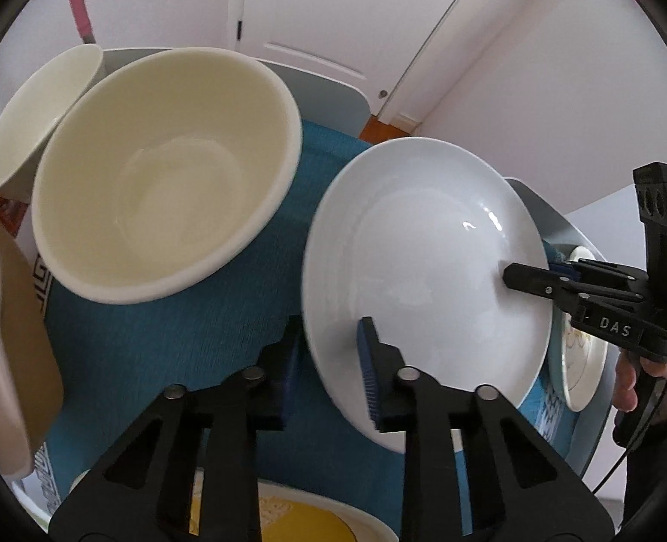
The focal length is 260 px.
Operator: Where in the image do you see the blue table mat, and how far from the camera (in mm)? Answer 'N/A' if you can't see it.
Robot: 160,338, 139 millimeters
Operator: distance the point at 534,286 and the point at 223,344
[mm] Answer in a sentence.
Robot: The distance from the point at 534,286 to the point at 223,344 is 211 millimeters.
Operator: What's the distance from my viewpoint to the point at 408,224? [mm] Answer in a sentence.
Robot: Relative to the camera, the point at 408,224 sits at a depth of 151 millimeters.
